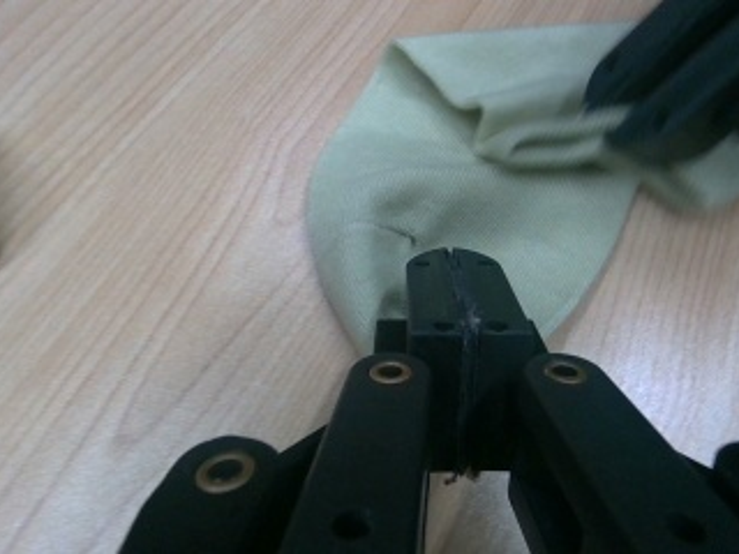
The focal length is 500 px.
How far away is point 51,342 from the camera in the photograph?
116 millimetres

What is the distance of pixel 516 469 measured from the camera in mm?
74

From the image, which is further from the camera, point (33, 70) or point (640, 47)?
point (33, 70)

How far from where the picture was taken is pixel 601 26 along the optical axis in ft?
0.425

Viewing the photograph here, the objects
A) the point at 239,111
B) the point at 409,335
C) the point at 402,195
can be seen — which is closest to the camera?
the point at 409,335

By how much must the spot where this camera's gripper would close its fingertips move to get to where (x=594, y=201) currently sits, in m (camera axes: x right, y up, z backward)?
(0.038, 0.025, -0.008)

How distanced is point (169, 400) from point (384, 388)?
0.062 m

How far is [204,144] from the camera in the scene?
14.1 cm

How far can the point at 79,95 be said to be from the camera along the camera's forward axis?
0.152m

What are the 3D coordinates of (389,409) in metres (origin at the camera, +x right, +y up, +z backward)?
(0.003, -0.017, -0.063)

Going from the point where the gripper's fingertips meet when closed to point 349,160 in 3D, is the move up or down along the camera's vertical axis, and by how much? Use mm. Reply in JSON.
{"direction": "up", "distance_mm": 34}

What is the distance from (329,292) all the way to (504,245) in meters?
0.038

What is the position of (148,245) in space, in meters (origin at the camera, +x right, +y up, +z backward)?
(-0.054, 0.008, -0.127)

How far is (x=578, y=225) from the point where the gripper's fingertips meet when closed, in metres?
0.037

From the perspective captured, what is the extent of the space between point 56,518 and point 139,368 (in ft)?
0.102

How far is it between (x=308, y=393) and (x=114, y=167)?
0.277 ft

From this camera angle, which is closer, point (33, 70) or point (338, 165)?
point (338, 165)

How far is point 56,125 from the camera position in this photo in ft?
0.483

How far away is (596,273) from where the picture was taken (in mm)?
113

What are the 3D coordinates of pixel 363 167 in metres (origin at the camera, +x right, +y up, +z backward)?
(-0.001, 0.025, -0.112)

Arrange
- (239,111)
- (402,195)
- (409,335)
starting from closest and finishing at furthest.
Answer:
1. (409,335)
2. (402,195)
3. (239,111)

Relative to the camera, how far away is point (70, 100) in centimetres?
15.1

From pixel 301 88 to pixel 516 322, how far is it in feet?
0.346

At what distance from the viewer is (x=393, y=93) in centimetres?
13.0

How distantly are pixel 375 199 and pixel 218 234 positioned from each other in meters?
0.046

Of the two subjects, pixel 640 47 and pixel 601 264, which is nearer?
pixel 640 47

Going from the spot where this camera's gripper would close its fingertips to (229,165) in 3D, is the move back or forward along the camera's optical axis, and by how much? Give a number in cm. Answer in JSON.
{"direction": "forward", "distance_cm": 2.6}
